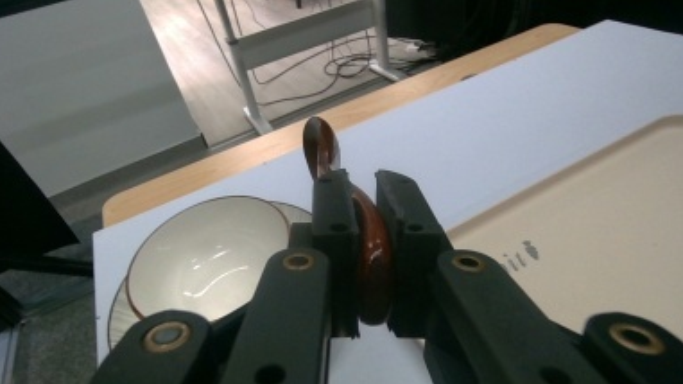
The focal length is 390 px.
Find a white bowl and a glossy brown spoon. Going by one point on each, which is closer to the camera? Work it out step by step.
White bowl: at (199, 262), depth ≈ 29.9 cm
Glossy brown spoon: at (379, 307), depth ≈ 9.3 cm
Depths: 9.3 < 29.9
Answer: glossy brown spoon
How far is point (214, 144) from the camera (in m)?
1.834
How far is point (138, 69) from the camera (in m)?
1.497
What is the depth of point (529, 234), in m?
0.324
